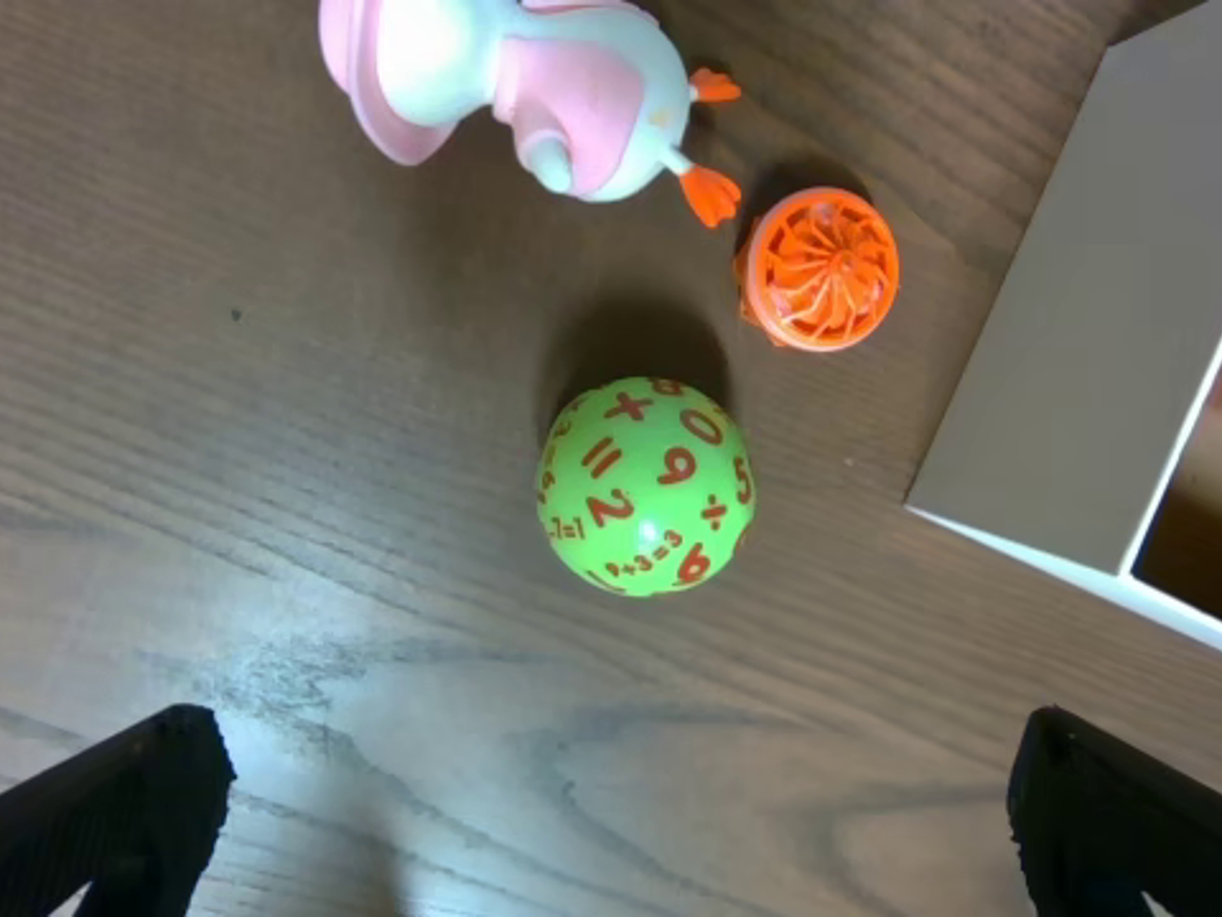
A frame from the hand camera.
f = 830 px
Is the orange disc located at (815, 263) nearer to the camera than the pink-and-white duck toy located at (566, 62), or the other way round?
A: the pink-and-white duck toy
B: the orange disc
A: the pink-and-white duck toy
How wide is the orange disc located at (815, 263) where the fingers would close on it?
A: 5.2 cm
B: 7.5 cm
C: 15.5 cm
D: 10.8 cm
A: 5.2 cm
Does the green number ball located at (645, 492) measure less than 8 cm from side to side?
A: Yes
B: No
A: Yes
